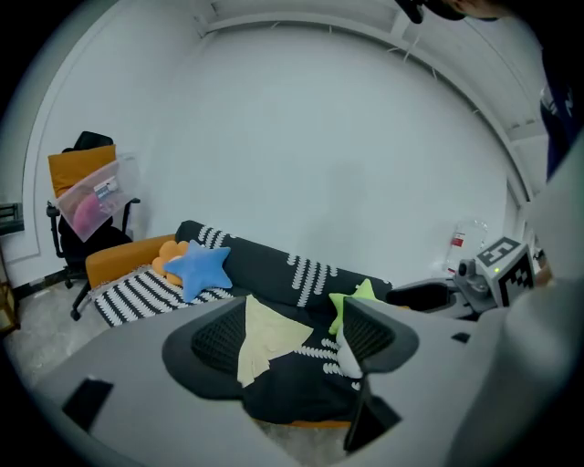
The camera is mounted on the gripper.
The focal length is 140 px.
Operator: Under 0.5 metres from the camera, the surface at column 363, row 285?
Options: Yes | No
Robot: No
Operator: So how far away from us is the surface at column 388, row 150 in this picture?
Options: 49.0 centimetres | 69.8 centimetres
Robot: 69.8 centimetres
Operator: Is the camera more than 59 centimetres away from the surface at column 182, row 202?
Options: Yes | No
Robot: Yes
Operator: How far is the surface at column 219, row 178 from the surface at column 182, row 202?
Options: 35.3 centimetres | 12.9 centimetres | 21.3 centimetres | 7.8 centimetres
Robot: 35.3 centimetres
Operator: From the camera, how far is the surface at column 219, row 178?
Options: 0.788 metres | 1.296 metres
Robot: 0.788 metres
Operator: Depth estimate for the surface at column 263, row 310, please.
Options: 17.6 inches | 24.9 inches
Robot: 24.9 inches
